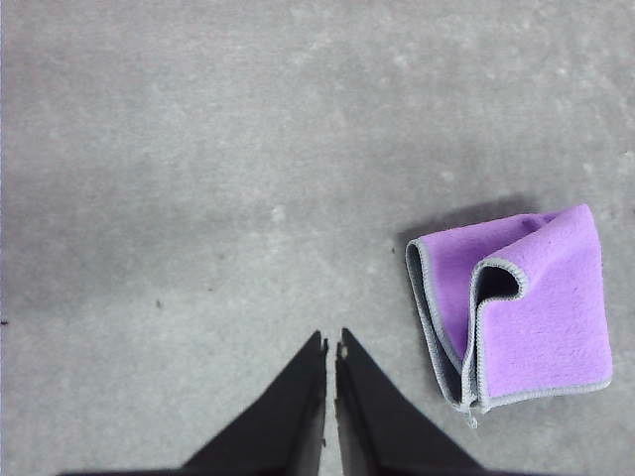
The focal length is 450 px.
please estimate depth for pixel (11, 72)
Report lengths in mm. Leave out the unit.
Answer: 251
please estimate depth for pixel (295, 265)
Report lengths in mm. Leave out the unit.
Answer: 282
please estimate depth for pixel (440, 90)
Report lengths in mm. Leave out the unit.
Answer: 336
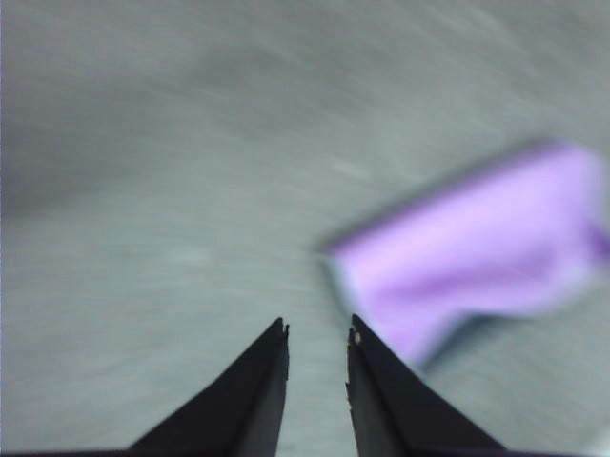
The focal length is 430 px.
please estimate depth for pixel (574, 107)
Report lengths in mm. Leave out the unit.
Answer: 397
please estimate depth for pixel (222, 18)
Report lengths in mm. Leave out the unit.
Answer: 263
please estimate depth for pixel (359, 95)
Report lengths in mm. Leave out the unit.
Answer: 304
